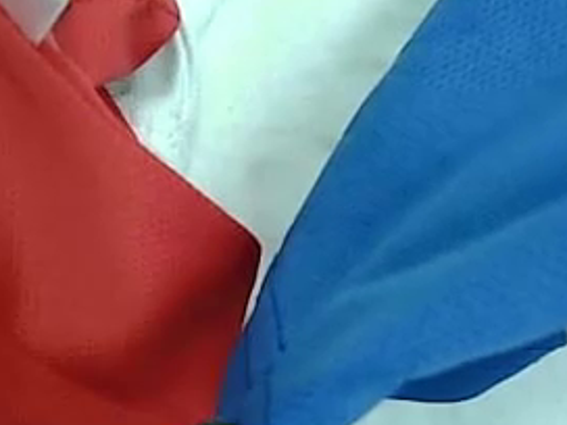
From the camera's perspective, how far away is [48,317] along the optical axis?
15.8 cm

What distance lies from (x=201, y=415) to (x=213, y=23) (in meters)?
0.08

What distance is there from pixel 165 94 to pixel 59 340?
0.06 metres

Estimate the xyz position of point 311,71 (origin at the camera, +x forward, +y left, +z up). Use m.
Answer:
(0.198, -0.006, 0.029)

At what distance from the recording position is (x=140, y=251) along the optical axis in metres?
0.16

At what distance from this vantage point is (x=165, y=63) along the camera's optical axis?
19.4 centimetres

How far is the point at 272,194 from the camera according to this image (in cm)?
20.0

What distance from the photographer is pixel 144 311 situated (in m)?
0.16

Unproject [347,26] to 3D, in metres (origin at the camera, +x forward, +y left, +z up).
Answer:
(0.195, -0.013, 0.037)

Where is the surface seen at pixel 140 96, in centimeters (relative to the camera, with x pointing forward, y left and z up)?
(19.5, 2.9, 2.3)

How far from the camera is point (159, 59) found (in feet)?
0.63

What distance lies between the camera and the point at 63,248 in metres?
0.16

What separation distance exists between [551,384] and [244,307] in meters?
0.06

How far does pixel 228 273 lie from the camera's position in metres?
0.17

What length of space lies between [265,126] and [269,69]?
0.45 inches

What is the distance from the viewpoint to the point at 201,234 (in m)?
0.17

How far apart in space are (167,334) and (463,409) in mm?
62
